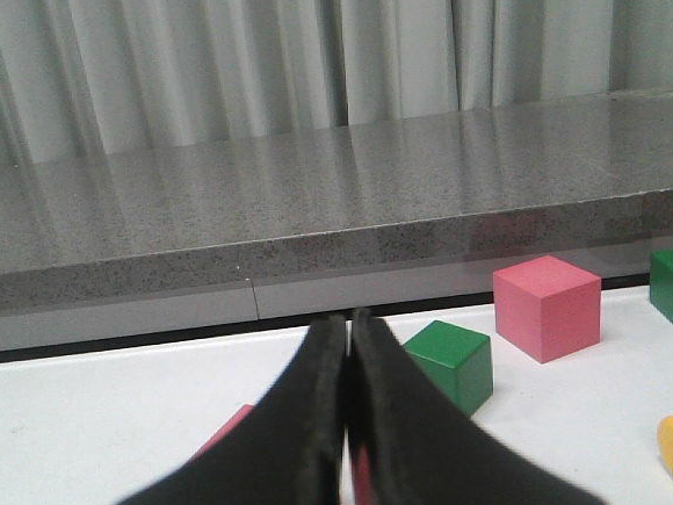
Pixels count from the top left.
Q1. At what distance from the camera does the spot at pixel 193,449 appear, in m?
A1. Approximately 0.427 metres.

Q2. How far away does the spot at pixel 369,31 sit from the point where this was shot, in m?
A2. I'd say 1.097 metres.

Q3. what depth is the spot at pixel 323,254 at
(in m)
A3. Somewhere near 0.542 metres.

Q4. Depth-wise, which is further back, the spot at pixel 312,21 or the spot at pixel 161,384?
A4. I'd go with the spot at pixel 312,21.

